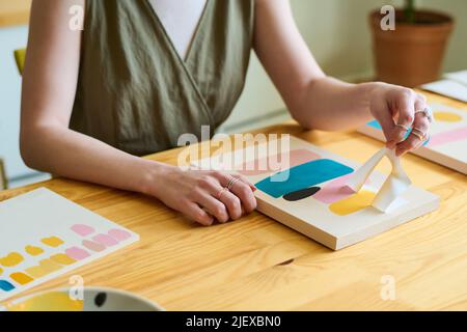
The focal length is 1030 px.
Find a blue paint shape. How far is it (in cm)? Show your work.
Pixel: (302, 176)
Edge pixels: (257, 188), (348, 166)
Apparent span = sqrt((348 - 257)**2 + (188 - 166)**2) = 94 px
Real span ~ 12.8 cm
Depth = focal length * real span / apparent span = 1030 * 12.8 / 94 = 140.3 cm
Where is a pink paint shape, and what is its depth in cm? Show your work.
Pixel: (276, 162)
Edge pixels: (237, 170), (318, 155)
Apparent span = sqrt((318 - 237)**2 + (170 - 155)**2) = 82 px
Real span ~ 11.7 cm
Depth = focal length * real span / apparent span = 1030 * 11.7 / 82 = 147.0 cm
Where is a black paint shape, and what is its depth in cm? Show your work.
Pixel: (301, 194)
Edge pixels: (283, 198), (320, 189)
Apparent span = sqrt((320 - 283)**2 + (198 - 189)**2) = 38 px
Real span ~ 5.0 cm
Depth = focal length * real span / apparent span = 1030 * 5.0 / 38 = 135.5 cm
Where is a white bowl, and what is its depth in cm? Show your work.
Pixel: (84, 304)
Edge pixels: (5, 306), (157, 304)
Apparent span = sqrt((157 - 5)**2 + (306 - 304)**2) = 152 px
Real span ~ 15.9 cm
Depth = focal length * real span / apparent span = 1030 * 15.9 / 152 = 107.7 cm
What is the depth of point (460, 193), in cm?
141.7
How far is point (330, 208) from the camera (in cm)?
132.9
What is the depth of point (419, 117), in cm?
139.0
